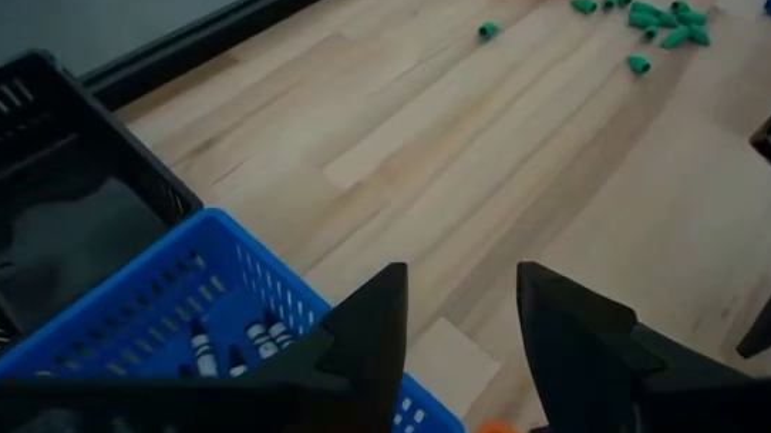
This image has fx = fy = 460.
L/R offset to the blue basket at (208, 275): 12.1 cm left
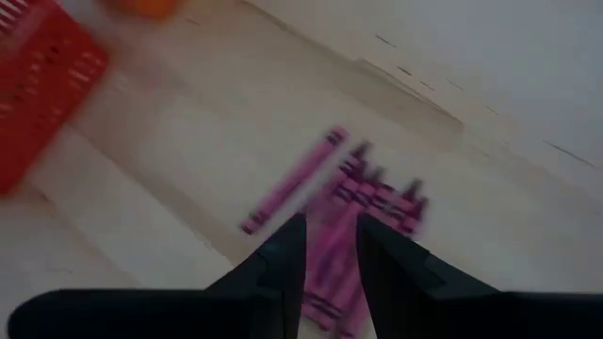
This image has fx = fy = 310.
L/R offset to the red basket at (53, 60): 15.6 cm left
